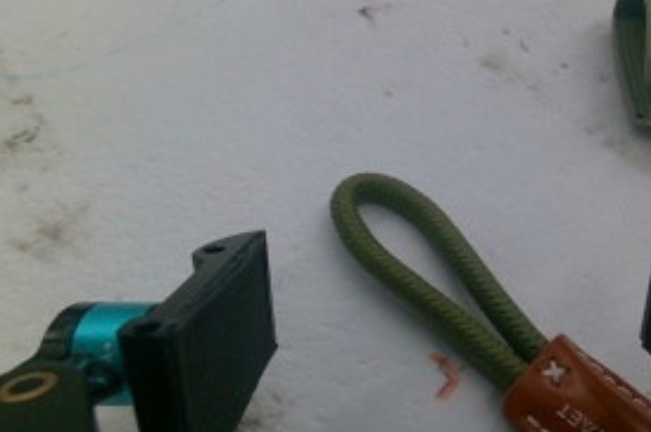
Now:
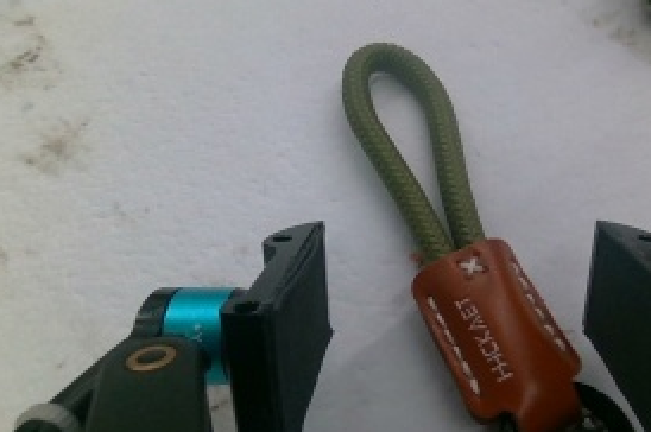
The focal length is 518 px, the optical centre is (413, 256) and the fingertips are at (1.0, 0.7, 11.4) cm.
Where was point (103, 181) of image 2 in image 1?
[104, 270]
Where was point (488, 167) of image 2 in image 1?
[501, 266]
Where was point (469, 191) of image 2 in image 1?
[508, 297]
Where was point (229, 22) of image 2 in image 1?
[239, 111]
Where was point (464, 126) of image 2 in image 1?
[475, 231]
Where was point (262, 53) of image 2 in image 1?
[273, 144]
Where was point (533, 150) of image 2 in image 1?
[543, 251]
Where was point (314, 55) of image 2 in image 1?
[325, 148]
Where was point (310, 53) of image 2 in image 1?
[320, 146]
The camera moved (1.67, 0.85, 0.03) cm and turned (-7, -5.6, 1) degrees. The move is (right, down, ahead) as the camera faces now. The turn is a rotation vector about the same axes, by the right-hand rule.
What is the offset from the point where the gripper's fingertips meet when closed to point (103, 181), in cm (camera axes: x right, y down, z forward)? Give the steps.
Match in image 1: (104, 270)
Lens distortion: small
Without the rotation = (104, 270) rotated by (7, 5.6, -1) degrees = (168, 212)
Parallax in x = 168 - 103 = 65 px
Pixels from centre = 168 - 413 = -245 px
Depth = (focal length * move right - pixels from centre * move ahead) / parallax = (518 * 1.67 - (-245) * 0.03) / 65 = (865.06 - (-7.35)) / 65 = 872.41 / 65 = 13.4 cm
Right of the camera = (x - centre x) * depth / focal length = (103 - 413) * 13.4 / 518 = -8.0 cm
Down from the camera = (y - centre y) * depth / focal length = (181 - 256) * 13.4 / 518 = -1.9 cm
Offset = (right, down, depth) - fingertips = (-8.0, -1.9, 13.4) - (1.0, 0.7, 11.4) = (-9.0, -2.6, 2.0) cm
Is that point where the fingertips would close? no
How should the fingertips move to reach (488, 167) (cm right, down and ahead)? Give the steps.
Match in image 1: (501, 266)
Lens distortion: small
Without the rotation = (501, 266) rotated by (7, 5.6, -1) degrees = (554, 200)
Parallax in x = 554 - 488 = 66 px
Pixels from centre = 554 - 413 = 141 px
Depth = (focal length * move right - pixels from centre * move ahead) / parallax = (518 * 1.67 - 141 * 0.03) / 66 = (865.06 - 4.23) / 66 = 860.83 / 66 = 13.0 cm
Right of the camera = (x - centre x) * depth / focal length = (488 - 413) * 13.0 / 518 = 1.9 cm
Down from the camera = (y - centre y) * depth / focal length = (167 - 256) * 13.0 / 518 = -2.2 cm
Offset = (right, down, depth) - fingertips = (1.9, -2.2, 13.0) - (1.0, 0.7, 11.4) = (0.9, -2.9, 1.6) cm
Is that point where the fingertips would close? no
